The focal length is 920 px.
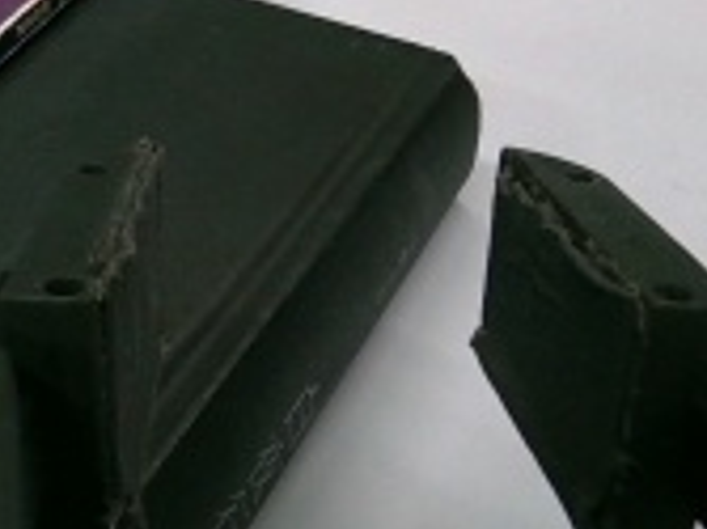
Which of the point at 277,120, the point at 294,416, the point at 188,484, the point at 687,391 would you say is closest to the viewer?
the point at 687,391

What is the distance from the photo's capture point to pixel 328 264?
157 mm

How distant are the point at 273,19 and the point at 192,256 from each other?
7.0cm

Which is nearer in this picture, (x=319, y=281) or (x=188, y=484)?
(x=188, y=484)

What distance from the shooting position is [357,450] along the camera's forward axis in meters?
0.173

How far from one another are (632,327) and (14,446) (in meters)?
0.048

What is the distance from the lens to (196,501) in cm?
13.4

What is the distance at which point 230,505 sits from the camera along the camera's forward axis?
0.466 feet

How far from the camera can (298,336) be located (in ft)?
0.495

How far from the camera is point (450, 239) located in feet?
0.686

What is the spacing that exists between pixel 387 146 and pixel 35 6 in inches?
3.26

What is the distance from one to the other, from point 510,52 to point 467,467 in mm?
129

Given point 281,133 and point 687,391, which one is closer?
point 687,391

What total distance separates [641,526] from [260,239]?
0.283ft

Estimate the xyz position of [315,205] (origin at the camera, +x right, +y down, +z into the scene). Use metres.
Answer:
(-0.007, -0.010, 0.161)

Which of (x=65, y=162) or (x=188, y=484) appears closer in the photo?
(x=188, y=484)

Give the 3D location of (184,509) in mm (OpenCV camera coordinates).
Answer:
(-24, 35, 132)

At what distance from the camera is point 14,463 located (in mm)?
61

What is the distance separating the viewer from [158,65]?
187 mm

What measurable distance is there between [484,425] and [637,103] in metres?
0.107

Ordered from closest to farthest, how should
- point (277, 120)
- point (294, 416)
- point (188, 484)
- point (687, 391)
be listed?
point (687, 391) → point (188, 484) → point (294, 416) → point (277, 120)

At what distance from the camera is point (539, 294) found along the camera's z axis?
0.092 m

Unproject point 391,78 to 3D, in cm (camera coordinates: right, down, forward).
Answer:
(0.7, -3.7, 18.5)
